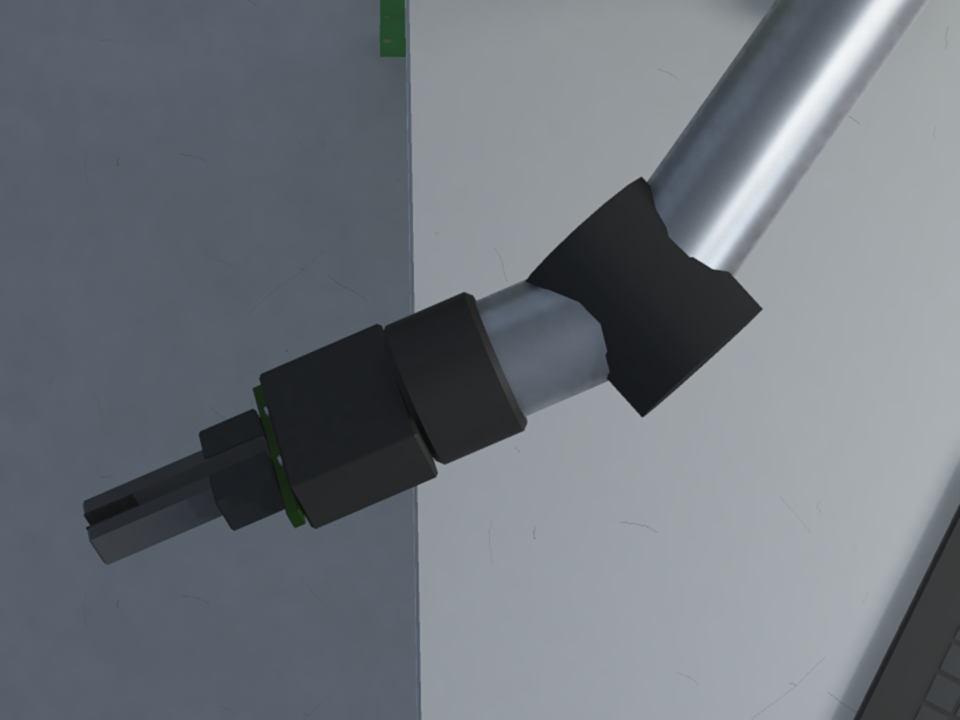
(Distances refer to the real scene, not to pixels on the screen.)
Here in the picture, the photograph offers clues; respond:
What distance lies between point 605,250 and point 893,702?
0.43 m

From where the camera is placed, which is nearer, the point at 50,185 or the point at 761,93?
the point at 761,93

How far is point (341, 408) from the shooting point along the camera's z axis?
1193 millimetres

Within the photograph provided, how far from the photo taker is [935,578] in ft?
4.89

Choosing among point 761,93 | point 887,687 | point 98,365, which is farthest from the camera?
point 98,365

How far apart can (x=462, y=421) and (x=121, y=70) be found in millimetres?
1204

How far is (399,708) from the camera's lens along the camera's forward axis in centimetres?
223.7

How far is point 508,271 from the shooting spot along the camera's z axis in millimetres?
1519

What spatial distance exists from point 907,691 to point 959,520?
0.330ft

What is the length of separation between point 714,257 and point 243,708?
1.15 m

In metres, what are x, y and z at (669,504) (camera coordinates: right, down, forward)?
(0.107, 0.082, 1.503)

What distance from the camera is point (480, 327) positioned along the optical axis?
3.856 ft

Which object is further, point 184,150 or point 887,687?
point 184,150

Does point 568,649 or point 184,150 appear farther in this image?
point 184,150

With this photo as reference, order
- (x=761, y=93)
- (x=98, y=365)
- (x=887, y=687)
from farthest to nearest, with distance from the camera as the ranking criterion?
(x=98, y=365) > (x=887, y=687) > (x=761, y=93)

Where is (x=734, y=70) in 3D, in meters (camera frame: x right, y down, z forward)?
(0.114, -0.130, 1.195)

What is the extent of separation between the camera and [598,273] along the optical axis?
45.96 inches

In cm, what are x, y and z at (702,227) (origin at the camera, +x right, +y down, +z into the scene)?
(9.8, -5.8, 117.5)

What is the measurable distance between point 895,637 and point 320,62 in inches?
39.22

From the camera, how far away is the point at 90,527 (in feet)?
3.94

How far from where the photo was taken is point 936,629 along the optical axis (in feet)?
4.88

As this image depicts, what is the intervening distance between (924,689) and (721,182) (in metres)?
0.43

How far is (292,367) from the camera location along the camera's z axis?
1.22m
